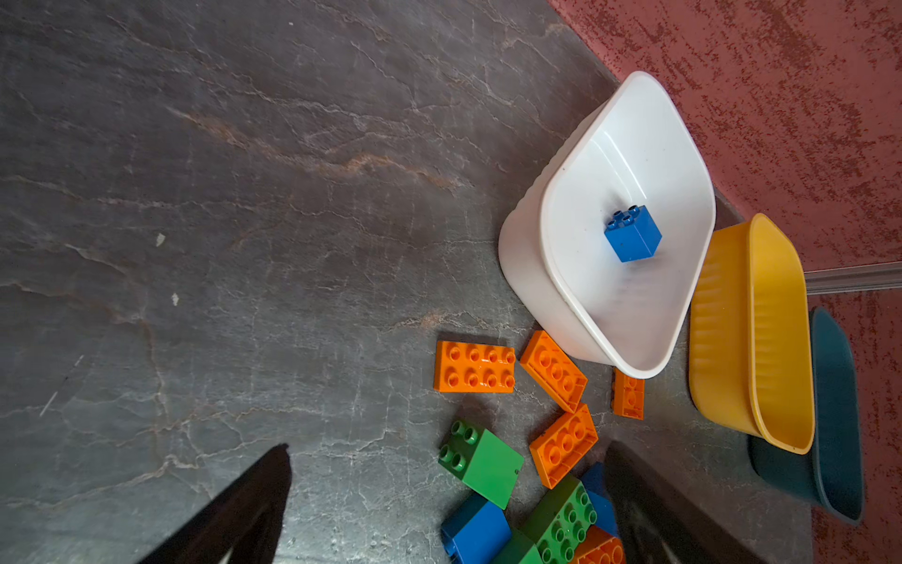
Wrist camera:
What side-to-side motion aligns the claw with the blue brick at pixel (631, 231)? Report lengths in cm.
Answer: right: 18.3 centimetres
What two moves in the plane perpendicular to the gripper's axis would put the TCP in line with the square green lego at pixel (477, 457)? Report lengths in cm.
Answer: right: 2.0 centimetres and down: 9.2 centimetres
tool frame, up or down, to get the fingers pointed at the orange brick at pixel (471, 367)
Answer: down
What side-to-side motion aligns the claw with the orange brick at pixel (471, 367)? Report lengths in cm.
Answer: right: 1.9 centimetres
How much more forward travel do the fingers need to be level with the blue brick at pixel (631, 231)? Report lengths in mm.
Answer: approximately 234 millimetres
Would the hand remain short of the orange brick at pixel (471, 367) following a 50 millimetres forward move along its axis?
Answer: yes
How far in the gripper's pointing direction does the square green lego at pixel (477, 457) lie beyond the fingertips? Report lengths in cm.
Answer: approximately 6.8 centimetres
